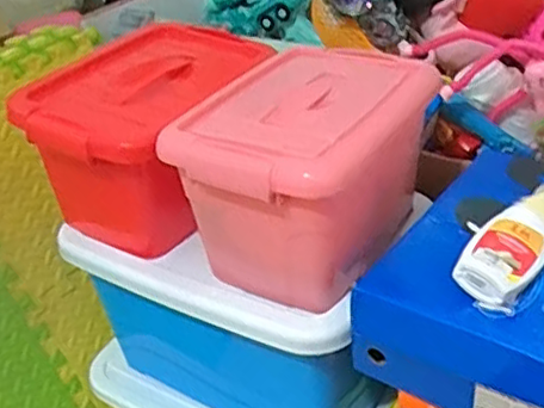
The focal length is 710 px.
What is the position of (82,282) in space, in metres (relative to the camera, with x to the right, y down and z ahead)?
(-0.272, 0.113, 1.025)

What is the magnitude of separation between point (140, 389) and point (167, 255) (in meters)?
0.229

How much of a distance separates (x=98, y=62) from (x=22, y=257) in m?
0.301

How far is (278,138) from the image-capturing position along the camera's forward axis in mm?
612

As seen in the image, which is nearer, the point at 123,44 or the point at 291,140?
the point at 291,140

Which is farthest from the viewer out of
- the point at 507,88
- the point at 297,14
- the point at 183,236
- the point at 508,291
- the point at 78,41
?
the point at 297,14

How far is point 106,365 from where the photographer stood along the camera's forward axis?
3.149ft

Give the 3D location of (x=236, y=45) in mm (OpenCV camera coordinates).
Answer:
(-41, -184, 825)

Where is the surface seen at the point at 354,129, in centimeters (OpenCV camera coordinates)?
(7.3, -6.5, 61.8)

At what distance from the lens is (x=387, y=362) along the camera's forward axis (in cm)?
63.4

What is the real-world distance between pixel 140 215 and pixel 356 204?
9.61 inches

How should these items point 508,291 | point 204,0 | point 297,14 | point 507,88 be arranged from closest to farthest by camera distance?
point 508,291 → point 507,88 → point 297,14 → point 204,0

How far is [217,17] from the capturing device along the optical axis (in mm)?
1193

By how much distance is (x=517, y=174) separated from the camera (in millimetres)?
727

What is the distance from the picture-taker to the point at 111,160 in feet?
2.220

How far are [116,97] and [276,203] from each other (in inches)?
9.96

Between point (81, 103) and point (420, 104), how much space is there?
34.0cm

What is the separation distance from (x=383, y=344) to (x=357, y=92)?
0.772 feet

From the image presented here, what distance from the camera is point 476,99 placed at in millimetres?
922

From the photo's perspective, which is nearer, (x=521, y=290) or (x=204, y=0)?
(x=521, y=290)

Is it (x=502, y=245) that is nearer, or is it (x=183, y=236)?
(x=502, y=245)

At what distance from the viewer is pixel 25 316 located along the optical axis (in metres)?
0.959

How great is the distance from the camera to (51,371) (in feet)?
3.253
